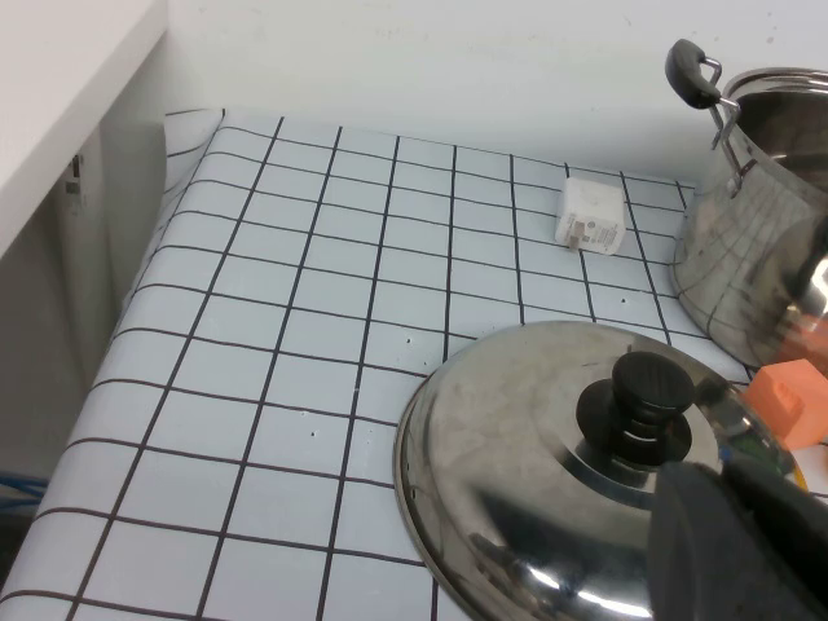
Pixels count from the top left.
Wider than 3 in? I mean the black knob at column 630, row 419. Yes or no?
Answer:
No
